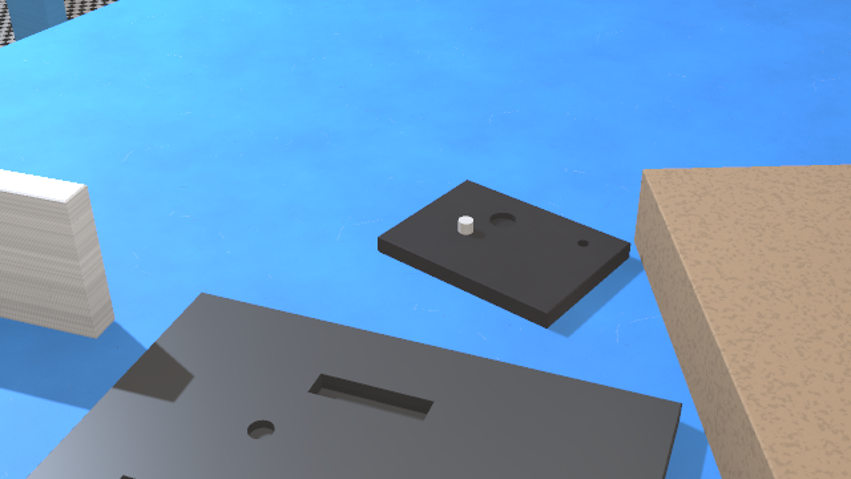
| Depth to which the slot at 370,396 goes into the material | 0.8 cm |
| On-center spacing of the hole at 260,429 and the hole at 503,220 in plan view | 18.4 cm |
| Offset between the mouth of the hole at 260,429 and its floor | 0.4 cm |
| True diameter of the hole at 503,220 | 1.4 cm |
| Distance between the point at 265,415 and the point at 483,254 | 14.5 cm |
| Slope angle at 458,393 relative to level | 0 degrees |
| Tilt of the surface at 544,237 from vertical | 90 degrees |
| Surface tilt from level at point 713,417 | 90 degrees |
